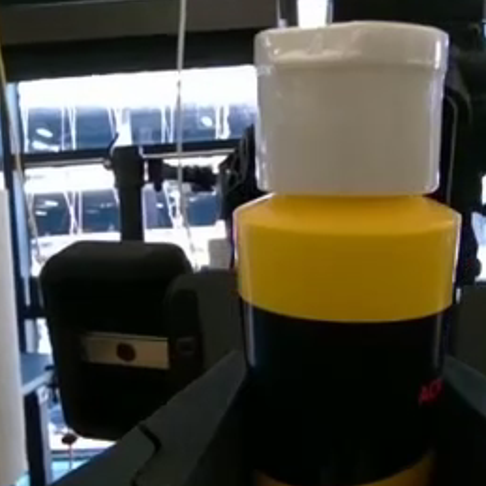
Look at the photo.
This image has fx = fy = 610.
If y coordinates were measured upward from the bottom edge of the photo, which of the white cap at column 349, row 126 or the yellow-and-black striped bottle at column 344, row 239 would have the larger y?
The white cap
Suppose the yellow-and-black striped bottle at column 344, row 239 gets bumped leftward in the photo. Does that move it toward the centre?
Yes
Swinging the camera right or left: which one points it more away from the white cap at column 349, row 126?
Left
